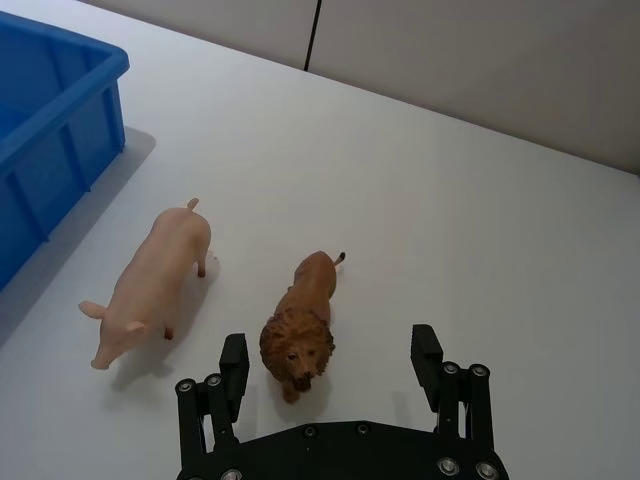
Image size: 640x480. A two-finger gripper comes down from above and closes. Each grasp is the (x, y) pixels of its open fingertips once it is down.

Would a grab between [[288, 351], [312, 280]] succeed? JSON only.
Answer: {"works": false, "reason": "too_narrow"}

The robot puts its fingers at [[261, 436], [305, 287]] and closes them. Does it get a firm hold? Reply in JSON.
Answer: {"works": false, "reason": "slips"}

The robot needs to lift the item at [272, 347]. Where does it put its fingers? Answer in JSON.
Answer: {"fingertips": [[262, 297], [341, 330]]}

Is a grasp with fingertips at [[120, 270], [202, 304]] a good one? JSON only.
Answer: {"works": true}

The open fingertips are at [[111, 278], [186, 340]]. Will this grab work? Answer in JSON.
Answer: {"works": true}

